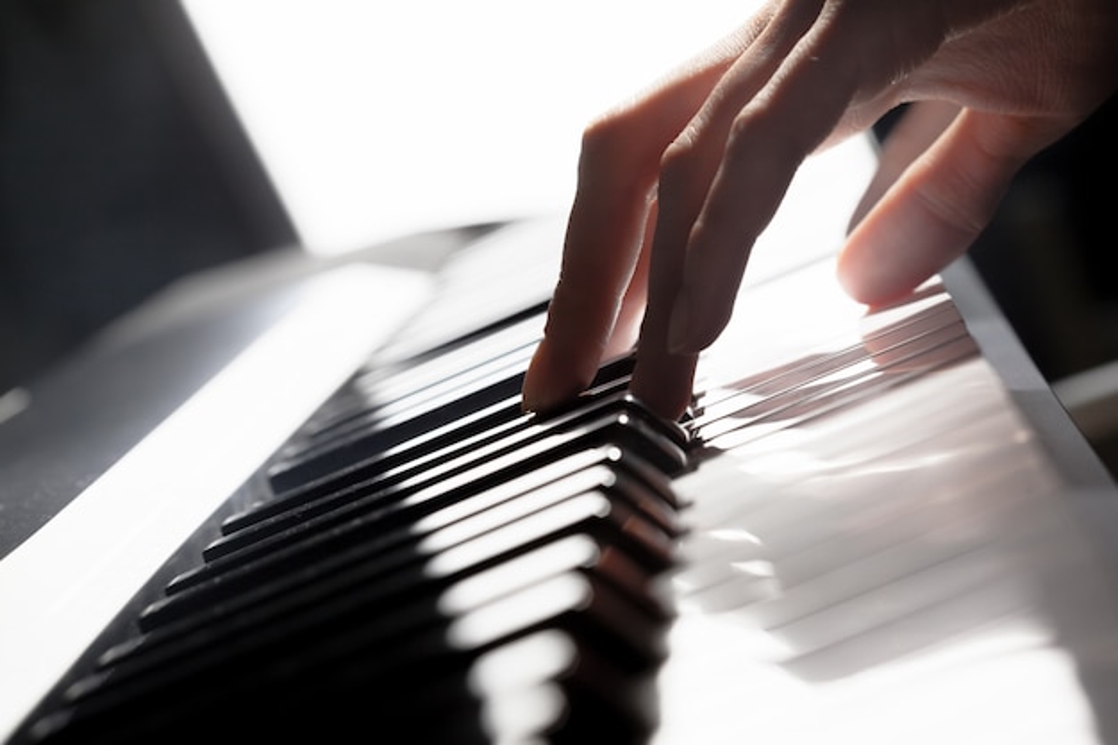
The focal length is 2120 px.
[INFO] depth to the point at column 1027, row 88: 42.5 centimetres.
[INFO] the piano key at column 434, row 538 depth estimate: 33.6 centimetres.
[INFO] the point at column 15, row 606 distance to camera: 35.0 centimetres.
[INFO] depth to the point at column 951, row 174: 43.8 centimetres.
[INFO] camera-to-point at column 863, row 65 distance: 37.0 centimetres.
